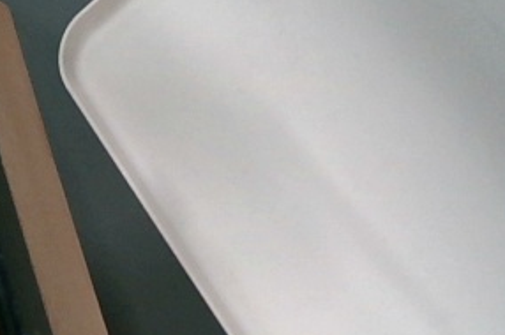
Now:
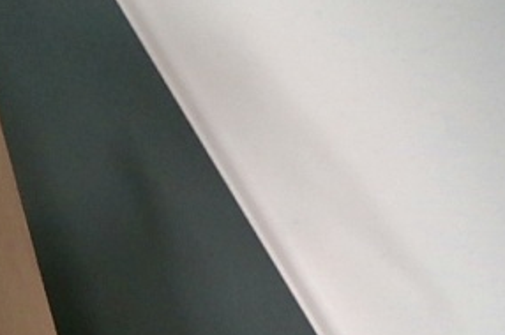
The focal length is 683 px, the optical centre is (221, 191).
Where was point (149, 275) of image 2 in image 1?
[110, 328]
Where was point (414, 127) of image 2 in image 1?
[326, 182]
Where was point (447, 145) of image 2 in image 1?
[355, 195]
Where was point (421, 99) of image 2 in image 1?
[330, 157]
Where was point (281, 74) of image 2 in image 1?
[211, 144]
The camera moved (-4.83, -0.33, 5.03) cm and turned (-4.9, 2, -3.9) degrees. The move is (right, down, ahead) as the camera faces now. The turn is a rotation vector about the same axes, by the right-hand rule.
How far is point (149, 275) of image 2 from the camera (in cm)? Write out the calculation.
In image 1: (110, 328)
Lens distortion: small
With the camera's turn undone = (110, 328) rotated by (4.9, -2, 3.9) degrees = (80, 260)
Disparity in x = 80 - 149 = -69 px
Pixels from centre = 80 - 221 = -141 px
Depth = (focal length * move right - pixels from centre * move ahead) / disparity = (683 * (-4.83) - (-141) * 5.03) / (-69) = (-3298.89 - (-709.23)) / (-69) = -2589.66 / (-69) = 37.5 cm
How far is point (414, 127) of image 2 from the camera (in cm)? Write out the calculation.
In image 1: (326, 182)
Lens distortion: small
With the camera's turn undone = (326, 182) rotated by (4.9, -2, 3.9) degrees = (304, 130)
Disparity in x = 304 - 414 = -110 px
Pixels from centre = 304 - 221 = 83 px
Depth = (focal length * move right - pixels from centre * move ahead) / disparity = (683 * (-4.83) - 83 * 5.03) / (-110) = (-3298.89 - 417.49) / (-110) = -3716.38 / (-110) = 33.8 cm
